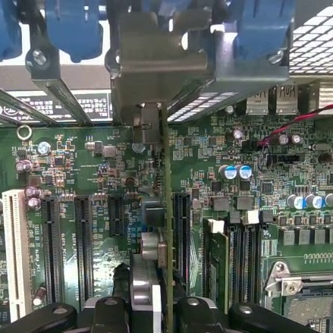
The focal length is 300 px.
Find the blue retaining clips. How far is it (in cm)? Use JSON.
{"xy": [70, 30], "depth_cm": 6.5}
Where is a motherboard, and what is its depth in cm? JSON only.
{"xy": [252, 189], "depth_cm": 19.2}
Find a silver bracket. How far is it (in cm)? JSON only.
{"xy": [161, 61], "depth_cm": 7.4}
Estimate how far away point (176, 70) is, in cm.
7.5
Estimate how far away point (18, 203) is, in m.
0.174
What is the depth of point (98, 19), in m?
0.066
